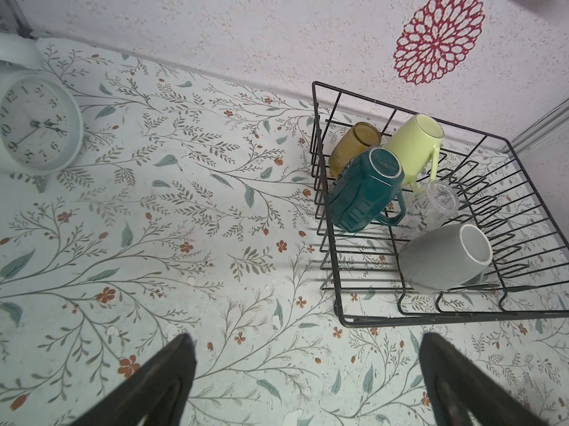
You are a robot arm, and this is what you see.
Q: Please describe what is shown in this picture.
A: The picture shows a black wire rack holding several cups and mugs on a white surface with a floral pattern, with a white clock at the left and two dark, blurred gripper fingers at the bottom.
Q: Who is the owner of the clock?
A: The owner of the clock cannot be determined from the photo.
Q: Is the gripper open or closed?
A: The gripper is open.
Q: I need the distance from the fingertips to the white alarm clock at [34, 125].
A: 36.2 cm.
